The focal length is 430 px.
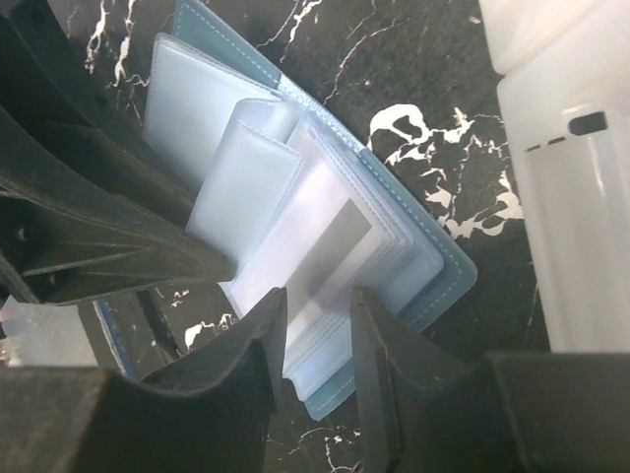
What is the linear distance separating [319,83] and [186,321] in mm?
169

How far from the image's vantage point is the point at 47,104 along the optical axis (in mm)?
154

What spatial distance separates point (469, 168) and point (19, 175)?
0.134 meters

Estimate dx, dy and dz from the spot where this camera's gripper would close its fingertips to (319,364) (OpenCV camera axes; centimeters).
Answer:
(0.1, 3.1, 2.2)

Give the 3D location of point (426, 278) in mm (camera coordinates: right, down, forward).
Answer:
(35, 13, 132)

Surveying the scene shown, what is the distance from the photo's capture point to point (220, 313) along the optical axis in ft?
0.763

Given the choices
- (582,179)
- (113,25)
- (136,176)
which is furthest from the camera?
(113,25)

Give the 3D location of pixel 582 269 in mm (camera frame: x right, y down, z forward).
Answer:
(48, 6, 75)

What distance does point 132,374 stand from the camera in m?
0.339

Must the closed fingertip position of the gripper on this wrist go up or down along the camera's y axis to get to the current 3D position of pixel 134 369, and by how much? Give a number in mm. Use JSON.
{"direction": "down", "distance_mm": 84}

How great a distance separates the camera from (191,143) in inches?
7.28

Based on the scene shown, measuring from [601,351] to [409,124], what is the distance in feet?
0.281

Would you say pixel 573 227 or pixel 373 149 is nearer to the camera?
pixel 573 227

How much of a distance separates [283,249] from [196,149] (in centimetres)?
6.0

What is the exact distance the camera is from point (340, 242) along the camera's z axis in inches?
5.79

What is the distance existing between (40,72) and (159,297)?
0.536 feet

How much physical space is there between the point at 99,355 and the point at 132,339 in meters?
0.070

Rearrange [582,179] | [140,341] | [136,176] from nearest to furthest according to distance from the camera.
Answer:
[582,179] → [136,176] → [140,341]

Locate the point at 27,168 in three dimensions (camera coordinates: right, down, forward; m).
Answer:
(-0.088, -0.021, 0.131)

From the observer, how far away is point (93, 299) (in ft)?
0.599

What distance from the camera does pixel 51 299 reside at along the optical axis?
176 mm

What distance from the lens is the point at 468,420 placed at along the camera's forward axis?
0.039 metres

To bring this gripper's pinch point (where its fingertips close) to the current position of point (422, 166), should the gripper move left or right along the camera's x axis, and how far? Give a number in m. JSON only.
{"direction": "right", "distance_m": 0.033}

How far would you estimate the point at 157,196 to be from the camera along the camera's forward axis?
7.20 inches

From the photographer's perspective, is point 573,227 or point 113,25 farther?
point 113,25

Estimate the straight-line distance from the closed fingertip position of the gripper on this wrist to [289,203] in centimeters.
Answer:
3.7

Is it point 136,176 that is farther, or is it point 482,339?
point 136,176
